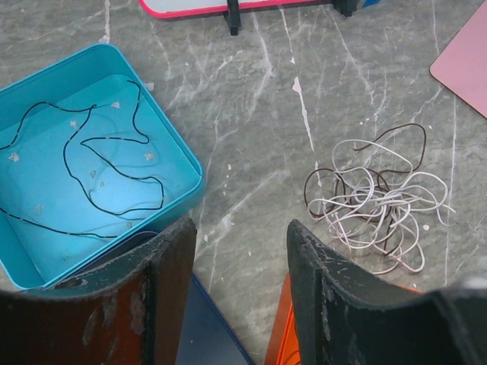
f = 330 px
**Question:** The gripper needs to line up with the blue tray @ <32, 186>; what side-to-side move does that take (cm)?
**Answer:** 22.4 to the left

